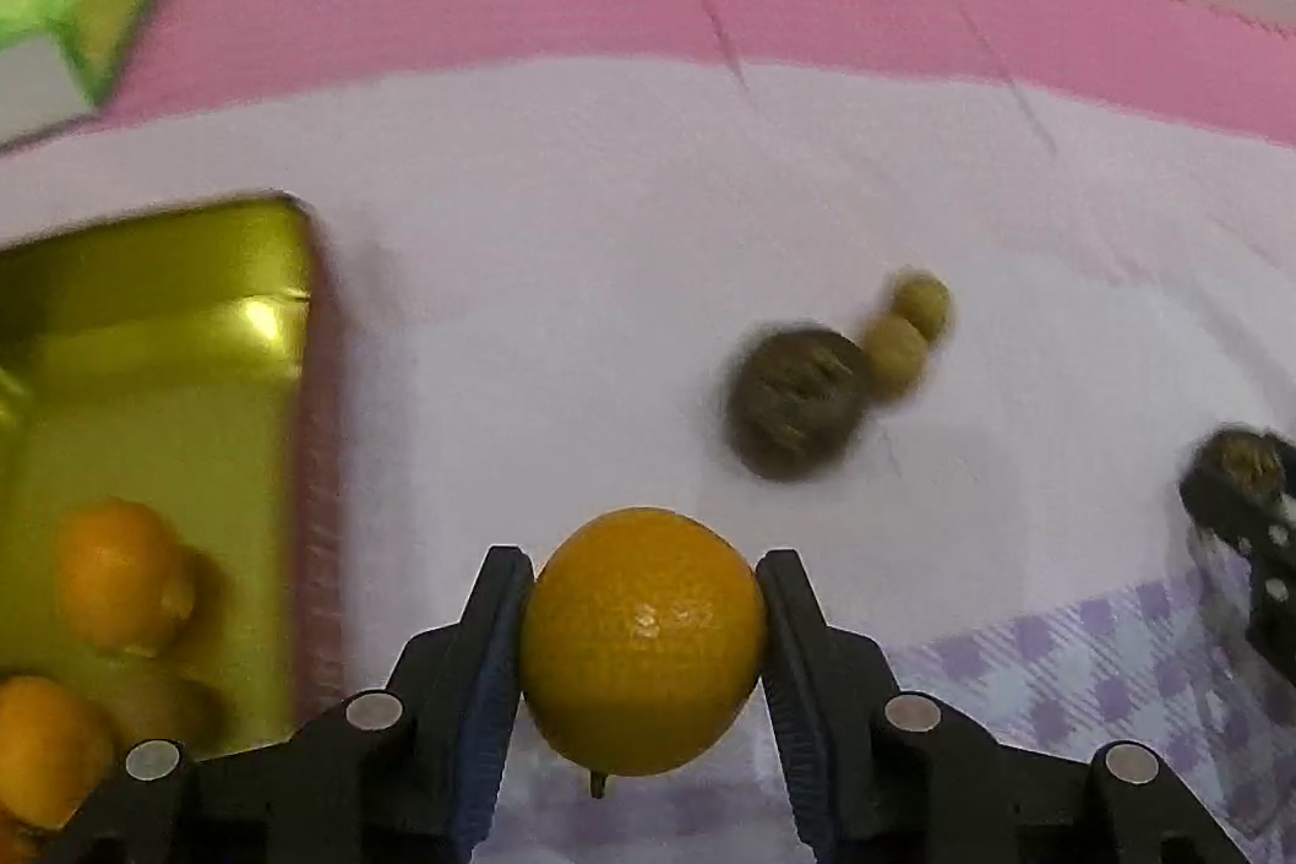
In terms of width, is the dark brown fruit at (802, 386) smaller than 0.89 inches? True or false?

false

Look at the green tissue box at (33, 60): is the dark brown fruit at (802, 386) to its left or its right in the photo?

right

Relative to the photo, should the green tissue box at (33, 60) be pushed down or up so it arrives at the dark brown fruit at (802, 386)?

down

